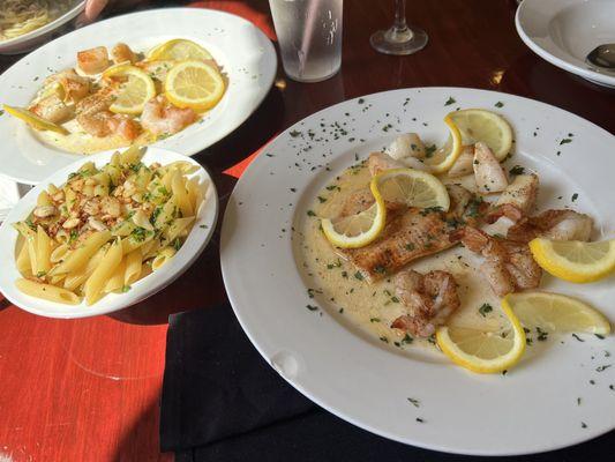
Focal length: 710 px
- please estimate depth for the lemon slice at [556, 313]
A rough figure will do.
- 0.45 m.
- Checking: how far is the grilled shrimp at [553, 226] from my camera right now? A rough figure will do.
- 0.49 m.
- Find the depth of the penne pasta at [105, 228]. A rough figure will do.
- 0.50 m.
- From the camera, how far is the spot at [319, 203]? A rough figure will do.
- 0.54 m.
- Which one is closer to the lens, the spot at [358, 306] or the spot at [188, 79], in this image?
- The spot at [358, 306].
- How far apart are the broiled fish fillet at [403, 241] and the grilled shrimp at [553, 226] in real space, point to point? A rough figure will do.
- 0.10 m.
